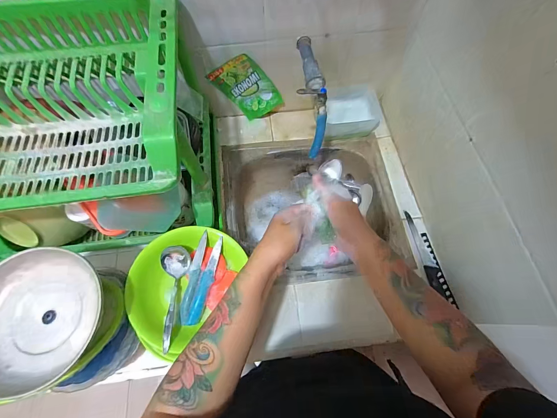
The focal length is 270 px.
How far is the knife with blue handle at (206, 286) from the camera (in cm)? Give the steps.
Endpoints: (221, 236), (191, 325)
True span ~ 18.5 cm
Span in pixels = sqrt((221 - 191)**2 + (325 - 236)**2) = 94 px
Distance from the camera = focal length * true span / span in pixels = 270 * 18.5 / 94 = 53.1 cm
